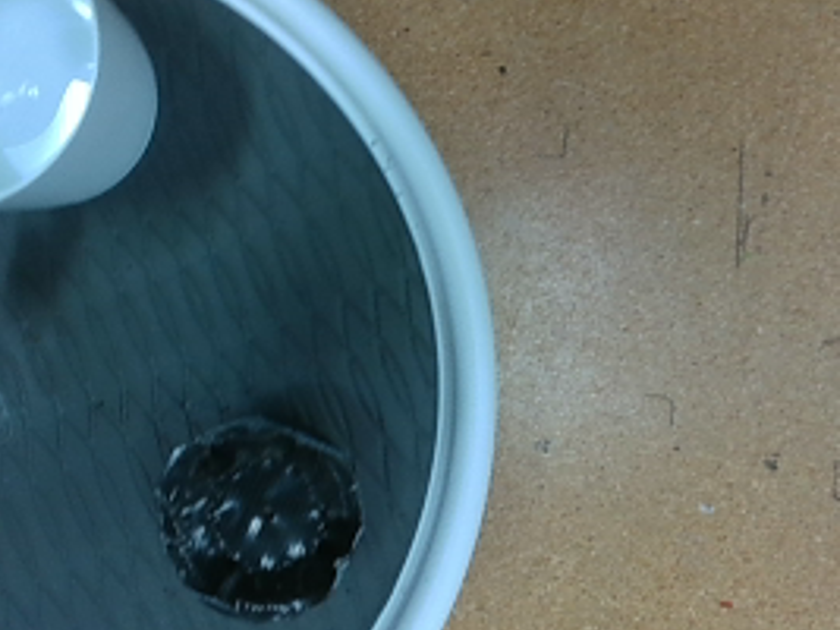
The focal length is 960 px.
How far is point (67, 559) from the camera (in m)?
0.287
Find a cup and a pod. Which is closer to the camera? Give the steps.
Cup: at (7, 70), depth ≈ 27.6 cm
Pod: at (259, 511), depth ≈ 24.8 cm
Depths: 24.8 < 27.6
Closer to the camera: pod
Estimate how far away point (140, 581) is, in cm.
28.7
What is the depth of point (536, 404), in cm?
46.1
